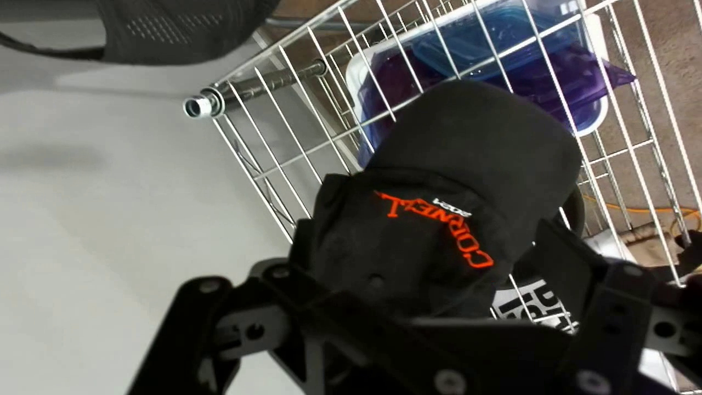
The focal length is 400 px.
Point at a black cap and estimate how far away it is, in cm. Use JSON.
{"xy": [438, 188], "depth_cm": 29.9}
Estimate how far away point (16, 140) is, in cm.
53.9
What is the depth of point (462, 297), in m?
0.346
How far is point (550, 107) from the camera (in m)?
0.432
